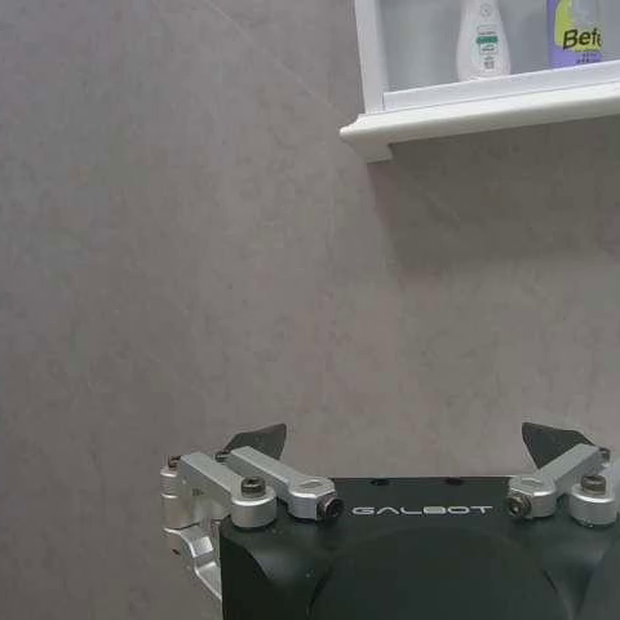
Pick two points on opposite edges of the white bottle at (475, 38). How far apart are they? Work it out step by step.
Physical size ≈ 4.0 cm
Edge pixels: (459, 41), (505, 35)
Size in pixels = √((505 - 459)² + (41 - 35)²) = 46 px
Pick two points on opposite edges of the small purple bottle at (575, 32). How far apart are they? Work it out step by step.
Physical size ≈ 4.3 cm
Edge pixels: (550, 34), (601, 31)
Size in pixels = √((601 - 550)² + (34 - 31)²) = 51 px
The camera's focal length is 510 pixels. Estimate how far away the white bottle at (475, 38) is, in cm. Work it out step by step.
Distance = focal length × physical size / size in pixels = 510 × 4.0 / 46 = 44.3 cm
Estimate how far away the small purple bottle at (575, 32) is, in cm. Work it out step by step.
Distance = focal length × physical size / size in pixels = 510 × 4.3 / 51 = 43.0 cm
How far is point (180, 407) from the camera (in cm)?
61.8
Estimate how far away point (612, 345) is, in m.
0.537
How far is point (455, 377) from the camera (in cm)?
56.6
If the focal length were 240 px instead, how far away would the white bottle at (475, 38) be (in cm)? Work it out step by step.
Distance = focal length × physical size / size in pixels = 240 × 4.0 / 46 = 20.9 cm
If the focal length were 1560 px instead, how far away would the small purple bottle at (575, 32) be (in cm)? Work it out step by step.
Distance = focal length × physical size / size in pixels = 1560 × 4.3 / 51 = 131.5 cm
